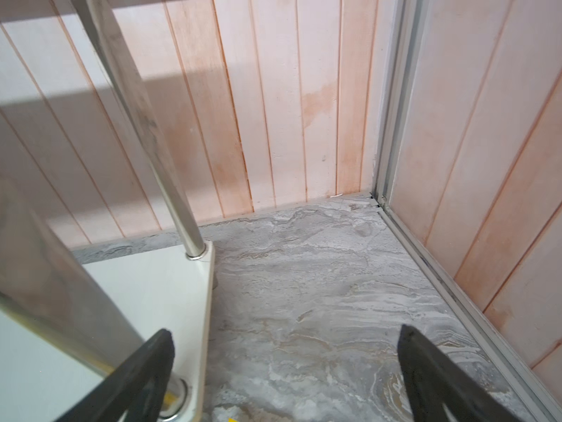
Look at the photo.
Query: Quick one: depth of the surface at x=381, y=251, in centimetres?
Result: ~37.7 cm.
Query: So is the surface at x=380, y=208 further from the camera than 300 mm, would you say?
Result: Yes.
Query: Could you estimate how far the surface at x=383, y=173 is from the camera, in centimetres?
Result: ~46.3 cm.
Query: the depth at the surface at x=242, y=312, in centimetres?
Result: ~32.2 cm.
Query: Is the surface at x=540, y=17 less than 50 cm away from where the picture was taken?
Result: Yes.
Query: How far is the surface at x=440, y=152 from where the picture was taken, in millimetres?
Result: ~339 mm.
